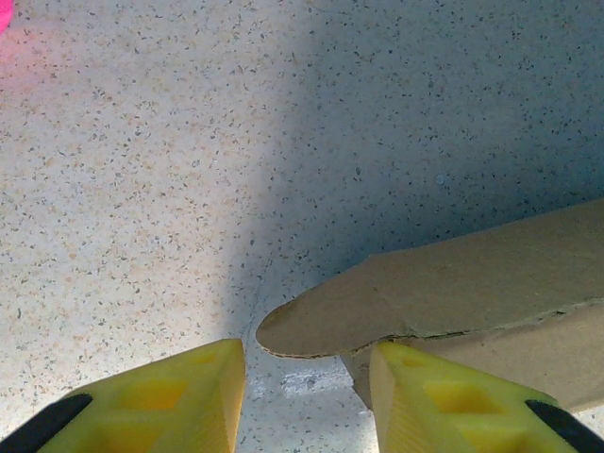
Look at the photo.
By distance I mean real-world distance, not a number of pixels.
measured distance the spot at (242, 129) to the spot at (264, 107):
23 millimetres
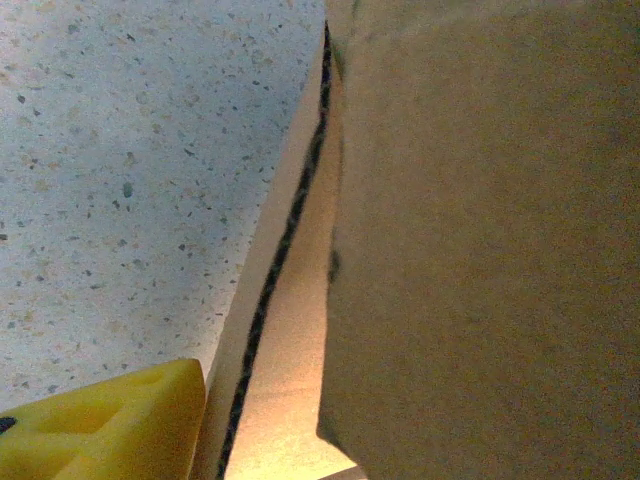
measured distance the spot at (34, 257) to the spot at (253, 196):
81 millimetres
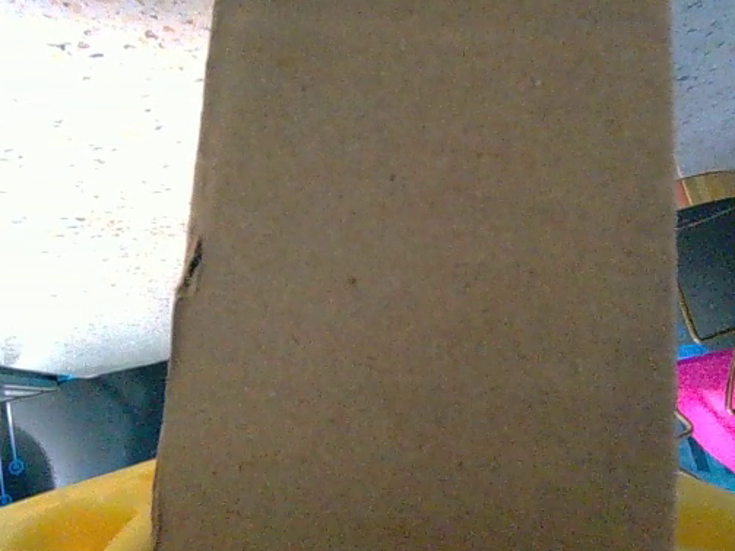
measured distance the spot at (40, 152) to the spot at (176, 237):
101 millimetres
